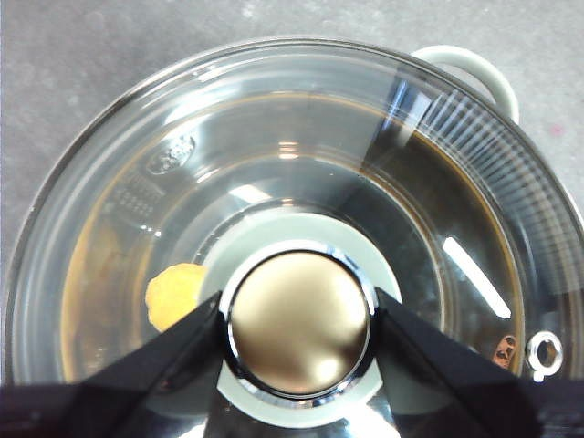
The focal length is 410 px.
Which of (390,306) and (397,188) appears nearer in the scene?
(390,306)

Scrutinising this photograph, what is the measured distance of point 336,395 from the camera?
4.21 inches

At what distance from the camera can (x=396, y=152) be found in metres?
0.191

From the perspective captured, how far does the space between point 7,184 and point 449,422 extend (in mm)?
350

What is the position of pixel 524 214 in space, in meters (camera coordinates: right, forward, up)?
(0.096, 0.177, 0.002)

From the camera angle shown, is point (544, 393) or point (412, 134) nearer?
point (544, 393)

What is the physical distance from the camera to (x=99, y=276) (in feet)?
0.606

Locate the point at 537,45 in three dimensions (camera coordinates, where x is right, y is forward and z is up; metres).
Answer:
(0.190, 0.332, 0.139)

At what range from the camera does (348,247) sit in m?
0.125

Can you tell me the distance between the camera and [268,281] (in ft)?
0.359

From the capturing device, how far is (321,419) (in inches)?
4.56

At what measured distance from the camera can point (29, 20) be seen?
1.090 ft

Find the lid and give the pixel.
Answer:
(275, 182)

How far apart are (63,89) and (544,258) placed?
1.128 ft

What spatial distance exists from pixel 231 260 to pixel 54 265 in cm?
9.2

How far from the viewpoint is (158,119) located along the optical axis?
0.171 meters

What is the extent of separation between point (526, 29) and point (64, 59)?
1.205 ft
